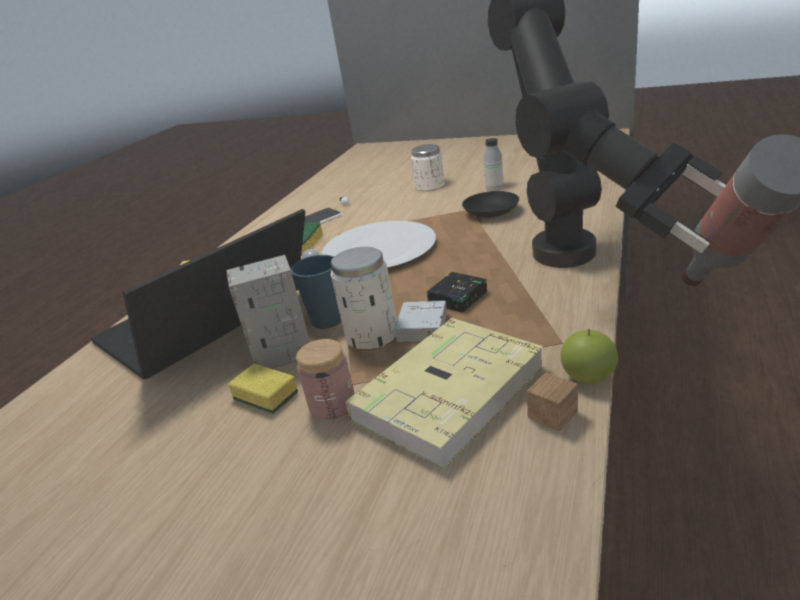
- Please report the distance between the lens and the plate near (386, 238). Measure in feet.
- 4.3 feet
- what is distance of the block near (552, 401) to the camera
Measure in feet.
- 2.3 feet
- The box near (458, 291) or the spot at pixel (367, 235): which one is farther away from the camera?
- the spot at pixel (367, 235)
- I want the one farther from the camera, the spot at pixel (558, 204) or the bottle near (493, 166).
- the bottle near (493, 166)
